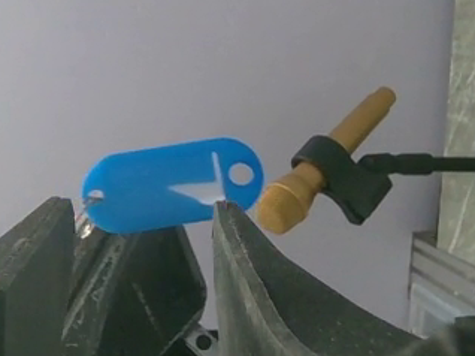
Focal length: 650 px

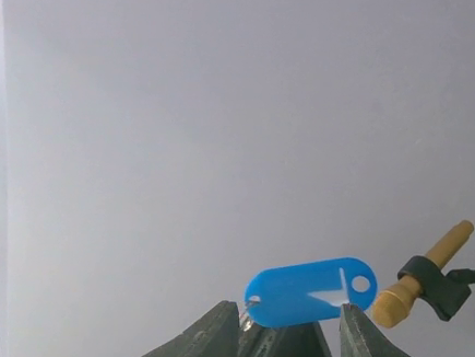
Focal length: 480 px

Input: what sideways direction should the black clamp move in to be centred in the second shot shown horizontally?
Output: Left
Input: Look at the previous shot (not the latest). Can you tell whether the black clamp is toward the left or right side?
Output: Right
